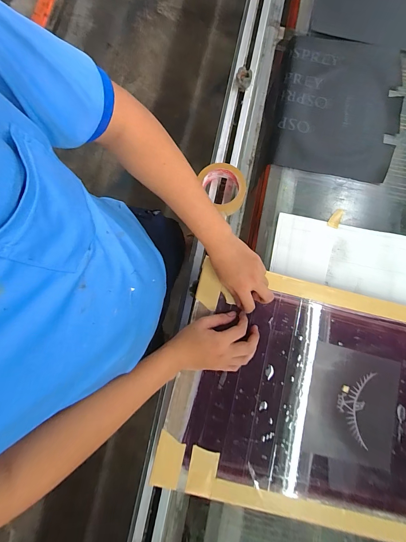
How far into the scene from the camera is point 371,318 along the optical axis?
1.721 feet

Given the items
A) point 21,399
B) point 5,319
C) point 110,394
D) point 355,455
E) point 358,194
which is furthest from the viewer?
point 358,194

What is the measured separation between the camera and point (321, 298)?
53.4cm

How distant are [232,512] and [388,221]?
664 millimetres

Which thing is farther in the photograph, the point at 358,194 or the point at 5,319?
the point at 358,194

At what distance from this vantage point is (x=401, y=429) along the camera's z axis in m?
0.513

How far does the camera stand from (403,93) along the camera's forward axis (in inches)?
23.23

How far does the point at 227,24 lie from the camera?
1434 millimetres

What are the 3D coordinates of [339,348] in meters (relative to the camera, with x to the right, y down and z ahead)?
(0.257, 0.137, 0.527)

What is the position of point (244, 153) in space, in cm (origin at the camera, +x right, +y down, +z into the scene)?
(10.3, -28.5, 63.9)

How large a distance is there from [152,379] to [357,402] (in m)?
0.366

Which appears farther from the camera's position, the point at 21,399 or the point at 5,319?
the point at 21,399

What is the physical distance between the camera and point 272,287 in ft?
1.764

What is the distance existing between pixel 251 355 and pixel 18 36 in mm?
489

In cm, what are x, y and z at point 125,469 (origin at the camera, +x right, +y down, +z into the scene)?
(-32.0, 83.5, 137.7)

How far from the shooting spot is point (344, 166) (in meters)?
0.604

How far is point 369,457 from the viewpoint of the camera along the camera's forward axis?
51.5 centimetres

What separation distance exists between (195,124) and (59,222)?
136.6cm

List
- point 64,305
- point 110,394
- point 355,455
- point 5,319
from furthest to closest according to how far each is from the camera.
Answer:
1. point 355,455
2. point 110,394
3. point 64,305
4. point 5,319

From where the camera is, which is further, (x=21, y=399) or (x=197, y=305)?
(x=197, y=305)

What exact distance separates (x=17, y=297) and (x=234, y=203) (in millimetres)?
426

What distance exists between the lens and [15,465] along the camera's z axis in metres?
0.327
